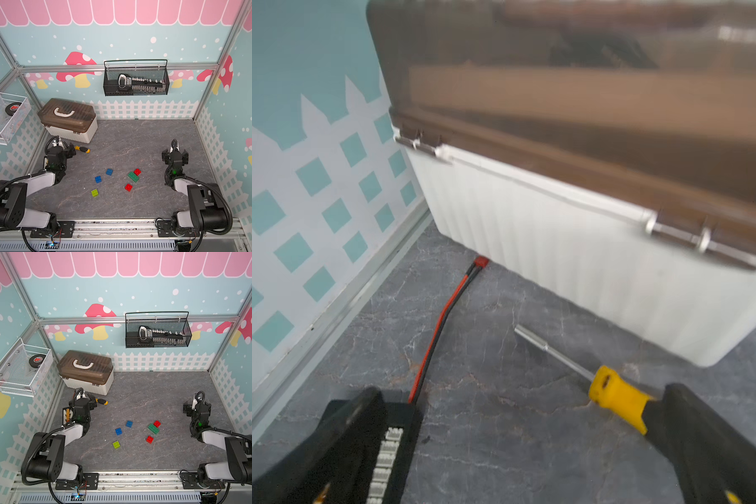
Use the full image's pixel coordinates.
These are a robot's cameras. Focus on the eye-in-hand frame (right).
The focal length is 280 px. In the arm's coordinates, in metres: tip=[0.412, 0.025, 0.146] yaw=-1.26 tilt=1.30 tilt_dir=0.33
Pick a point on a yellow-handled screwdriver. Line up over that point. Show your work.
Yellow-handled screwdriver: pixel (617, 391)
Where the gripper would land: (531, 488)
Error right in the image ~ 0.062 m
Error up in the image ~ 0.047 m
Image right, in the arm's axes = (cos(yaw), sin(yaw)) = (cos(-1.26), sin(-1.26)) = (0.306, -0.952)
Image up, in the arm's axes = (-sin(yaw), cos(yaw)) = (0.952, 0.306)
Move = error right * image right + error up * image up = 0.062 * (0.306, -0.952) + 0.047 * (0.952, 0.306) = (0.064, -0.045) m
New position = tip + move = (0.412, 0.025) + (0.064, -0.045) = (0.476, -0.020) m
Length of the move = sqrt(0.064**2 + (-0.045)**2) = 0.078 m
Lined up before the move (within 0.02 m)? 0.078 >= 0.02, so no
